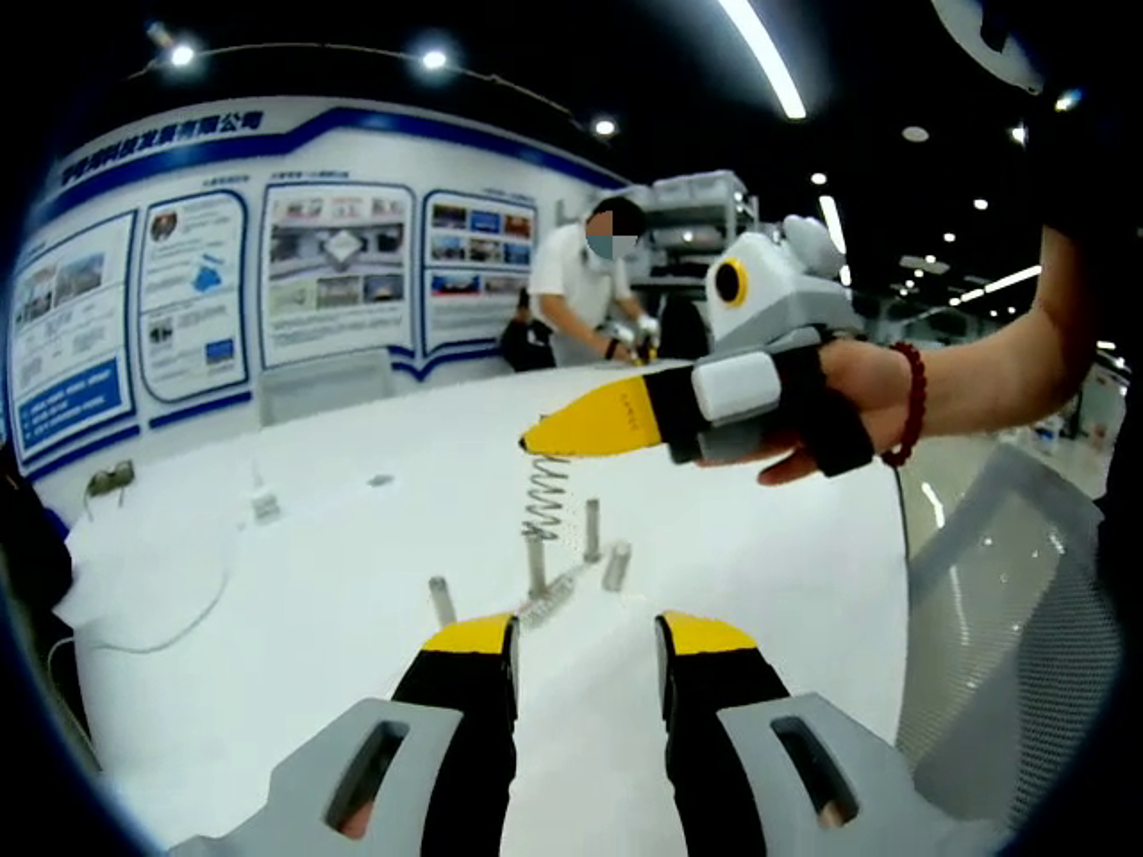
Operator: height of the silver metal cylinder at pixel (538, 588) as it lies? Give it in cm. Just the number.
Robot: 5.3
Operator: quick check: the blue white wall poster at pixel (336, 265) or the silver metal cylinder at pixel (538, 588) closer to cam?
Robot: silver metal cylinder
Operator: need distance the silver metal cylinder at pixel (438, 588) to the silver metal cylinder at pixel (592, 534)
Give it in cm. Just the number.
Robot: 14.7
